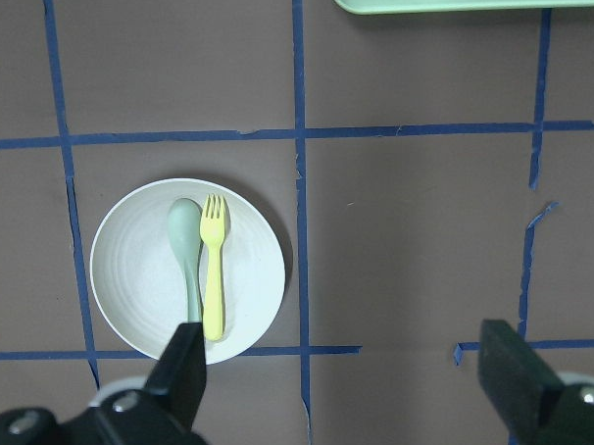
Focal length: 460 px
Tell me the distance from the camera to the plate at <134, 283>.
49.5 cm.

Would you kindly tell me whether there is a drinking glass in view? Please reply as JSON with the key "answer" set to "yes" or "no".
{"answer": "no"}

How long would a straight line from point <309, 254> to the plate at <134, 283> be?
18.9 cm.

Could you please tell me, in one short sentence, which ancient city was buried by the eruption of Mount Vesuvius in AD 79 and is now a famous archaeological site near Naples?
The city was Pompeii.

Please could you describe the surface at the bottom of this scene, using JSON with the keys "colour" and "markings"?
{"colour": "greyish brown", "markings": "a grid of blue tape lines"}

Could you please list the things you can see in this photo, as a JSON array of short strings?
["white plate", "pale green spoon", "yellow fork", "edge of a light green object", "blue tape lines", "dark gripper fingers"]

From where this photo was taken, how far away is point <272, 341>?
50.9 cm.

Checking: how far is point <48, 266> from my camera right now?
49.8 cm.

